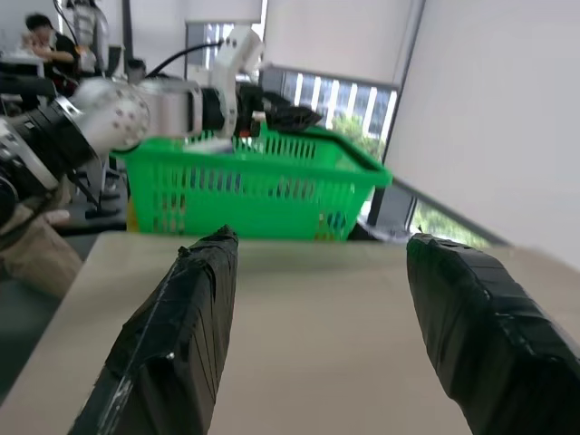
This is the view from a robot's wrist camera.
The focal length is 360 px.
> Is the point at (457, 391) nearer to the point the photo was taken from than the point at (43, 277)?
Yes.
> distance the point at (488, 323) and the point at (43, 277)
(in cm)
105.3cm.
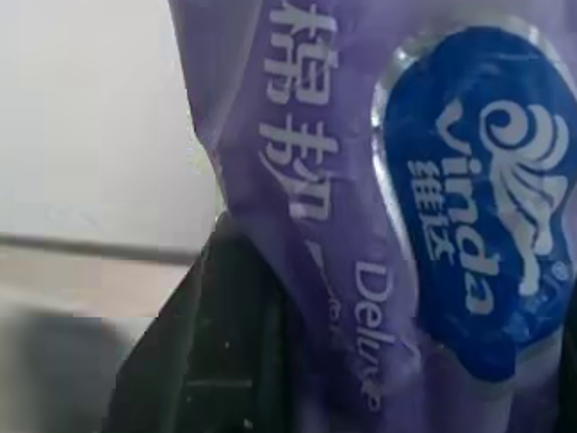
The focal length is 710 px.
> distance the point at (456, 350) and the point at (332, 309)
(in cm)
1.1cm.
